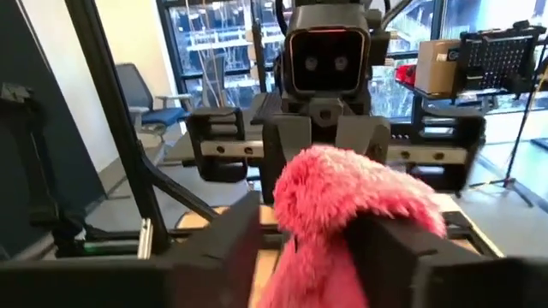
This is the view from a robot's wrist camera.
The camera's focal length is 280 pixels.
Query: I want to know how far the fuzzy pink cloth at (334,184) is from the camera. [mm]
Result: Approximately 90 millimeters.
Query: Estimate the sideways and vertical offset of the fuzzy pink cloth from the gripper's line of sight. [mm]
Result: 7 millimeters to the right and 15 millimeters up.
